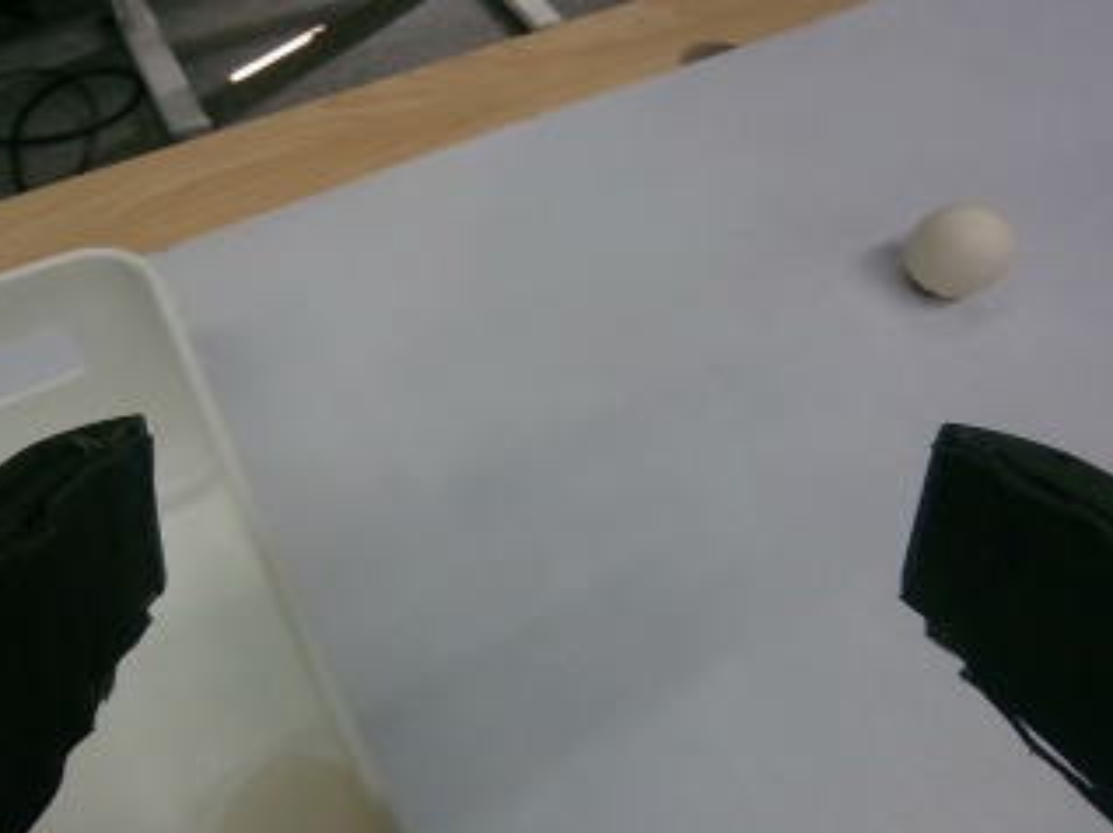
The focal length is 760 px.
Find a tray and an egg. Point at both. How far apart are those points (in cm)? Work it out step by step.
Tray: at (141, 372), depth ≈ 24.7 cm
Egg: at (964, 246), depth ≈ 31.1 cm
Gap across the image ≈ 31.6 cm
Depth gap = 31.1 − 24.7 = 6.4 cm
Distance = √(gap across the image² + depth gap²) = √(31.6² + 6.4²) = 32.2 cm
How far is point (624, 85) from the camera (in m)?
0.457
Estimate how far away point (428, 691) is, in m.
0.241
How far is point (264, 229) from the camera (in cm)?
35.5
